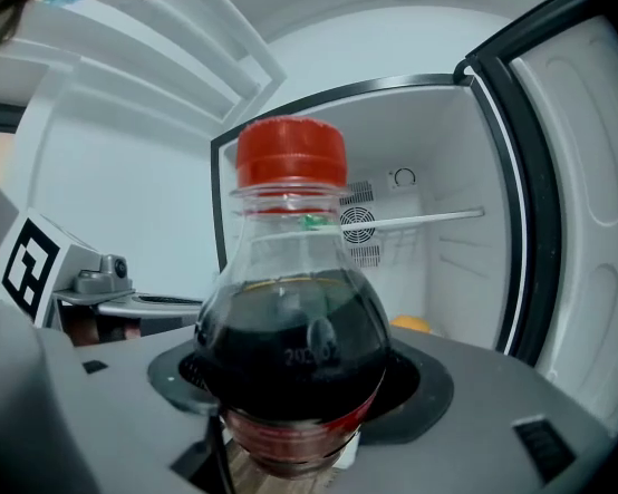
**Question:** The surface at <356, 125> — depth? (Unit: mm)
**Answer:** The surface at <356, 125> sits about 209 millimeters away.

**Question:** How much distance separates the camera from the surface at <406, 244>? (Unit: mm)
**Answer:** About 347 millimeters.

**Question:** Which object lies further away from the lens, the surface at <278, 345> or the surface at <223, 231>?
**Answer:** That's the surface at <223, 231>.

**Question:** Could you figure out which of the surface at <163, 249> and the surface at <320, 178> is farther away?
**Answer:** I'd go with the surface at <163, 249>.

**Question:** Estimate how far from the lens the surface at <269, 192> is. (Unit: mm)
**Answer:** 80 millimeters, roughly.

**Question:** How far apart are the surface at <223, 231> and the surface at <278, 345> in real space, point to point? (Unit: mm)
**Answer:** Somewhere around 212 millimeters.

